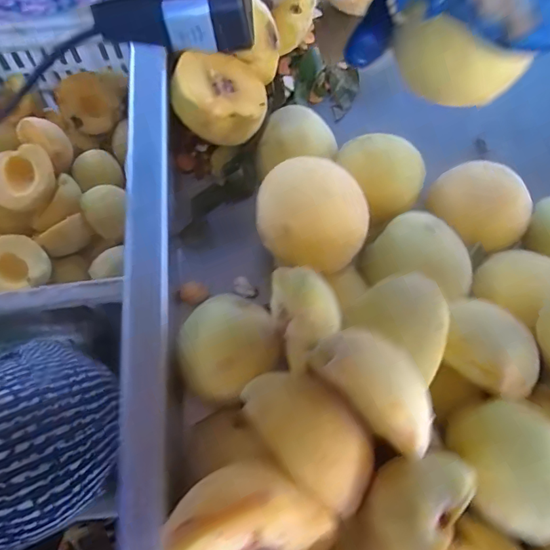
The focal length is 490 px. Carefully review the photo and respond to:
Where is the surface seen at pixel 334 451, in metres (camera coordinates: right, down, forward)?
(0.026, 0.076, 0.208)

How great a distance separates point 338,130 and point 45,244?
327mm

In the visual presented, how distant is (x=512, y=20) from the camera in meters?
0.185

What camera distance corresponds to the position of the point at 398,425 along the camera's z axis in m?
0.189

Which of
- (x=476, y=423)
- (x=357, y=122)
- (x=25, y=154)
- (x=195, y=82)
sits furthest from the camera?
(x=25, y=154)

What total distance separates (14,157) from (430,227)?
44.2 cm

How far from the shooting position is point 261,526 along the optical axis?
0.633 ft

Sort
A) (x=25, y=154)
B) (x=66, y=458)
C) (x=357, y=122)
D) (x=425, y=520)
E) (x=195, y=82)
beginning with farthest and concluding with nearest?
(x=25, y=154) → (x=357, y=122) → (x=195, y=82) → (x=66, y=458) → (x=425, y=520)

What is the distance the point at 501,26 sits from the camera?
0.187m

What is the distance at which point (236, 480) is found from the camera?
0.653 feet

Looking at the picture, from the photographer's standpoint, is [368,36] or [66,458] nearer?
[368,36]

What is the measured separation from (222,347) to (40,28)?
20.05 inches

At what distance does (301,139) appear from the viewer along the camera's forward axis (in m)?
0.330

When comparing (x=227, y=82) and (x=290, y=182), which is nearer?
(x=290, y=182)

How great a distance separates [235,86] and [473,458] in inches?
10.28

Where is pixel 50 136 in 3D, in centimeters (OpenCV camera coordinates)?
(-24.9, -15.4, 54.5)

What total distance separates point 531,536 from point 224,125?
11.12 inches

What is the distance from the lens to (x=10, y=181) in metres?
0.516

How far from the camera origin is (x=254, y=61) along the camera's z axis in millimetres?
344

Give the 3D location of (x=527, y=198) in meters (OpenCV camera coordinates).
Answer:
(0.168, -0.051, 0.322)

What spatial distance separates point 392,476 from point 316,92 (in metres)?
0.275

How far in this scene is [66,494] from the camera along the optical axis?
26.6 centimetres
